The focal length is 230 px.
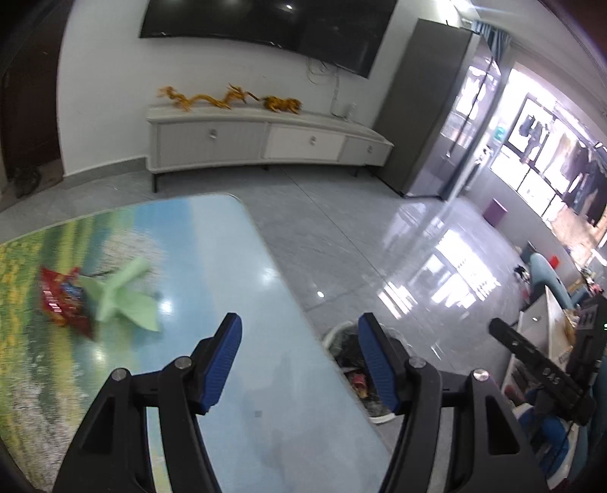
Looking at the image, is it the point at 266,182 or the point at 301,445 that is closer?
the point at 301,445

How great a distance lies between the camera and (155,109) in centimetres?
83.6

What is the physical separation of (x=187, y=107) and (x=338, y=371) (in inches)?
48.40

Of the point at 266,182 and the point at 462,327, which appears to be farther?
the point at 266,182

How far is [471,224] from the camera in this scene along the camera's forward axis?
89.05 inches

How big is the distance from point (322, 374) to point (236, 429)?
0.10 m

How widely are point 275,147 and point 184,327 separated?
1272mm

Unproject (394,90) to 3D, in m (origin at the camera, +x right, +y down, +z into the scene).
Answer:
(0.840, -1.478, 1.565)

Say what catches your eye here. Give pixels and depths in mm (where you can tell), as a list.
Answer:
- crumpled pale green paper [121, 294]: 177 mm
- table [213, 266]: 272 mm
- red snack wrapper [63, 300]

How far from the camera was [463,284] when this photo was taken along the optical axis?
1.28 m

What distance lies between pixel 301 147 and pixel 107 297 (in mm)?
1411

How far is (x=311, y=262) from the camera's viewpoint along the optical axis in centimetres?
100.4

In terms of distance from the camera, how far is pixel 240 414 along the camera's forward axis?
168 millimetres

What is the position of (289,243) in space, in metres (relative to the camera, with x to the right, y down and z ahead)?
(-0.047, -0.056, 1.052)

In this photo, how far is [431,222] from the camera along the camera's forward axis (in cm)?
178.3

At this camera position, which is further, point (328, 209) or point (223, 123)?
point (328, 209)

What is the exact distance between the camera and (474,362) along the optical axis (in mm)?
847

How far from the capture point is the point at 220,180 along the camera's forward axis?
125.8 cm
